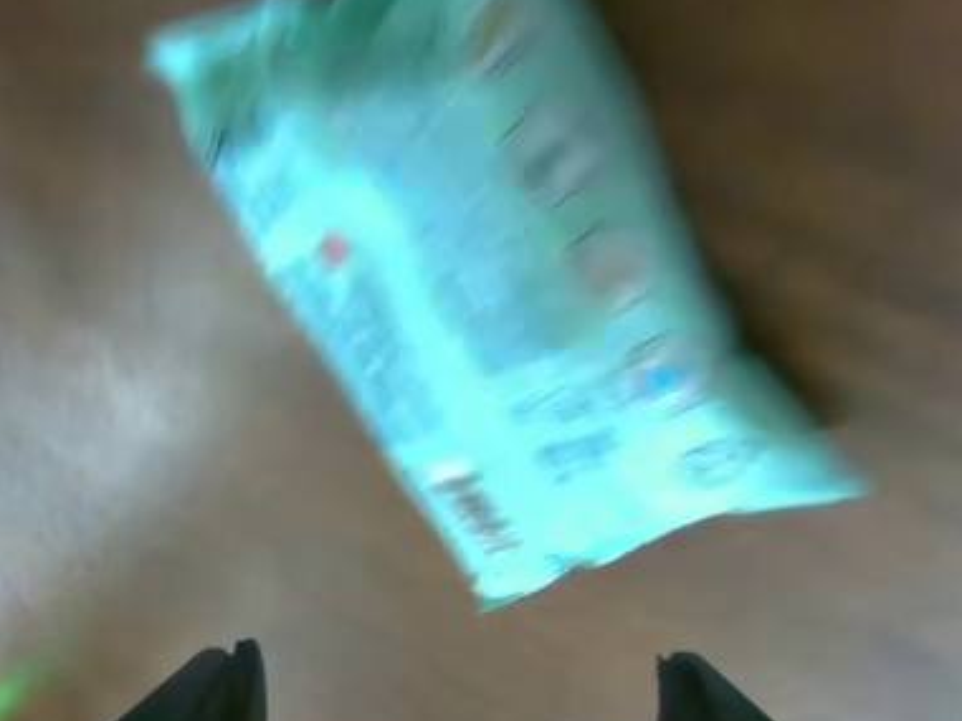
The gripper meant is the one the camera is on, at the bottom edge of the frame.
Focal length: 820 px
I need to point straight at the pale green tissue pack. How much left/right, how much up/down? Move the gripper 0.00m left and 0.06m up.
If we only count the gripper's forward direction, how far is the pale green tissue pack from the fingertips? The pale green tissue pack is 0.07m ahead.
